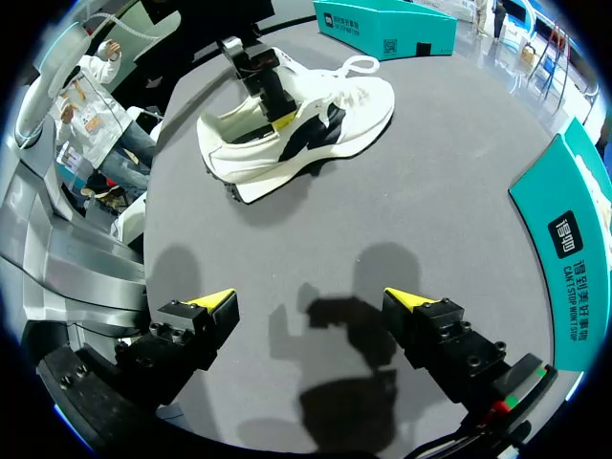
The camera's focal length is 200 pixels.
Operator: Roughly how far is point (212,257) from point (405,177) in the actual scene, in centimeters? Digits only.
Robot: 28.2
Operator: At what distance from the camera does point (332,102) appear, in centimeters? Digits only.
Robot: 21.0
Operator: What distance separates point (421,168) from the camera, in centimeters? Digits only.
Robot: 23.7
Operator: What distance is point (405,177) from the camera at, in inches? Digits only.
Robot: 9.4
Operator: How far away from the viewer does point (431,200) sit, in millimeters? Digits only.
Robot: 219
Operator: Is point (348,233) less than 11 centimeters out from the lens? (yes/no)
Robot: no
